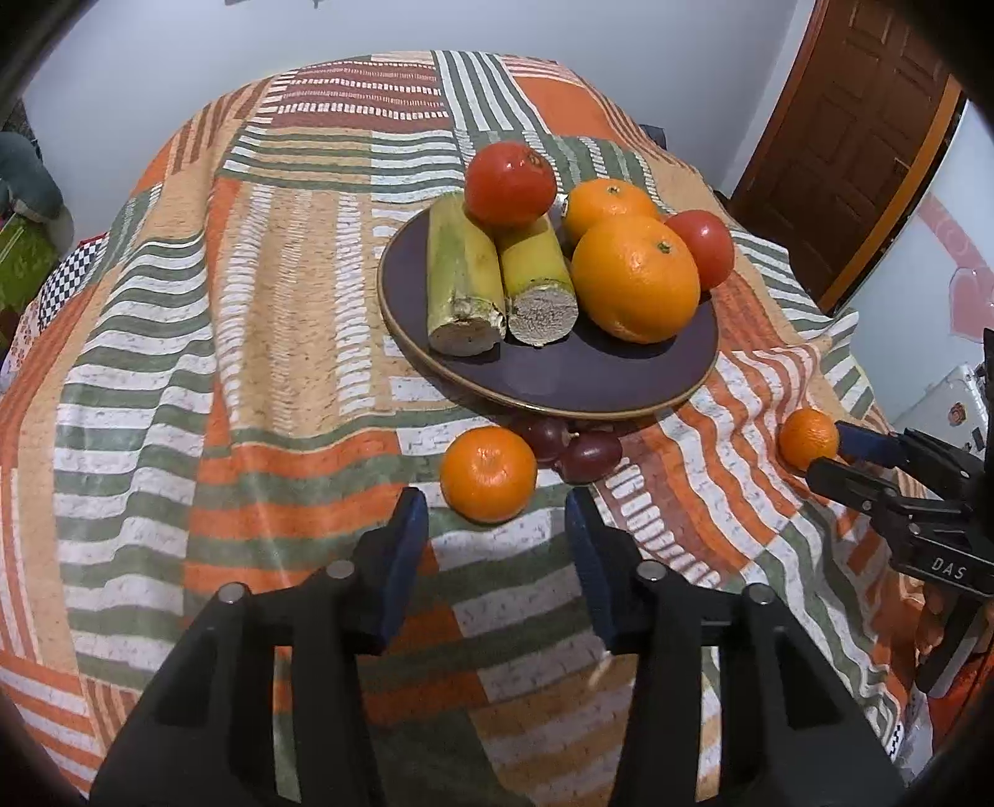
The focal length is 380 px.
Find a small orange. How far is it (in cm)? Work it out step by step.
Position in the image: (488, 475)
Opposite edges: (465, 516), (511, 431)
Apparent size = sqrt((511 - 465)^2 + (516 - 431)^2) = 97 px
Physical size ≈ 3.4 cm
Distance from the camera = focal length * physical size / apparent size = 380 * 3.4 / 97 = 13.3 cm
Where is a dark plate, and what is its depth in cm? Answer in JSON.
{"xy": [595, 377], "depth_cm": 17.3}
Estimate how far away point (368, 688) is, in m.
0.095
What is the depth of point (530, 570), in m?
0.125
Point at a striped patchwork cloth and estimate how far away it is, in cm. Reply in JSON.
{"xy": [218, 413], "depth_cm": 14.6}
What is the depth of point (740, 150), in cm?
143.0
